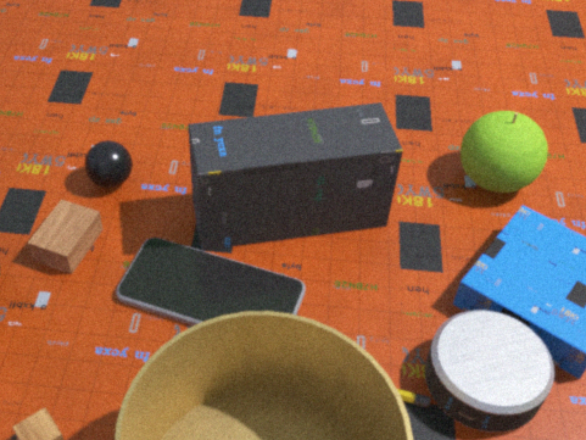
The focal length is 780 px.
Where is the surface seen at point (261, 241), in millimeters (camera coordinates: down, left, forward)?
(19, 27, 663)

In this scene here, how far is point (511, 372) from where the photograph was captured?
0.553m

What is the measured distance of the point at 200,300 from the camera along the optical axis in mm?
610

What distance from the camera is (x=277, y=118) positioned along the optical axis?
2.079 feet

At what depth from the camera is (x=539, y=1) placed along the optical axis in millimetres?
935

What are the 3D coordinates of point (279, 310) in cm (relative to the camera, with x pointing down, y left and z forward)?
(7.0, 1.1, 60.9)

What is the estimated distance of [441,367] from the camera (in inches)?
21.74

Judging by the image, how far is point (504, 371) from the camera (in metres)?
0.553

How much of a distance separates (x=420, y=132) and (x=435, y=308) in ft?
0.693

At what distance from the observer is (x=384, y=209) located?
2.183ft

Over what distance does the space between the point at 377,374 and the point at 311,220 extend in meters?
0.201

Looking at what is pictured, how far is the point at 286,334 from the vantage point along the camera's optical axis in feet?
1.684

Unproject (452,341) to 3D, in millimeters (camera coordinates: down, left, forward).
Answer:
(87, -114, 567)

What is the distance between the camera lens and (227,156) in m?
0.601
